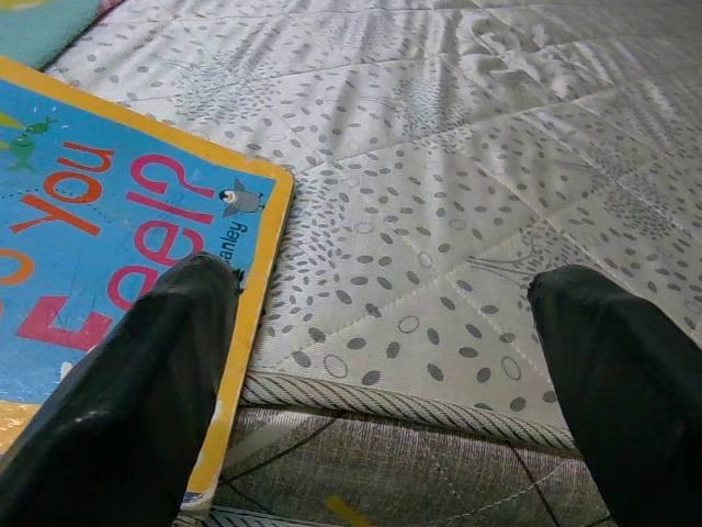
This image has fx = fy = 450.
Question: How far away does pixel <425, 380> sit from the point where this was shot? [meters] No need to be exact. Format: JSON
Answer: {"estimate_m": 0.18}

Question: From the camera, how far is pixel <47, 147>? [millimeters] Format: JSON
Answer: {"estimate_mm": 195}

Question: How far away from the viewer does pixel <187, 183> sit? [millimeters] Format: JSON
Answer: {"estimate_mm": 214}

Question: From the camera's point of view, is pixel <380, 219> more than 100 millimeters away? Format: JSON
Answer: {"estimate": true}

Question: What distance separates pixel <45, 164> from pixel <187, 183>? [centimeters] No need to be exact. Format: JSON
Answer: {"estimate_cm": 6}

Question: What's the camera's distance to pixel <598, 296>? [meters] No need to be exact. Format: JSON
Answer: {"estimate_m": 0.08}

